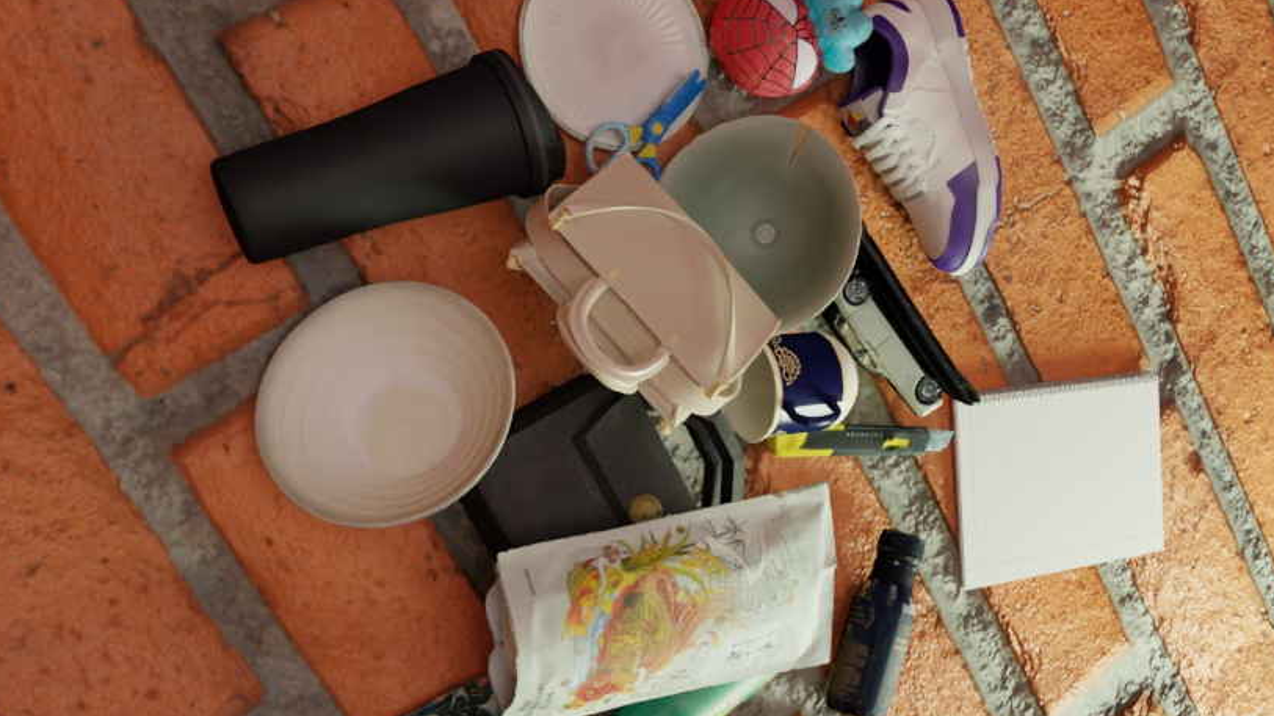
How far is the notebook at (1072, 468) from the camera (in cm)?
134.5
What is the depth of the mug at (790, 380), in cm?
114.4
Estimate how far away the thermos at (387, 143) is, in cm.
98.2
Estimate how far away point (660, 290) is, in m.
0.956
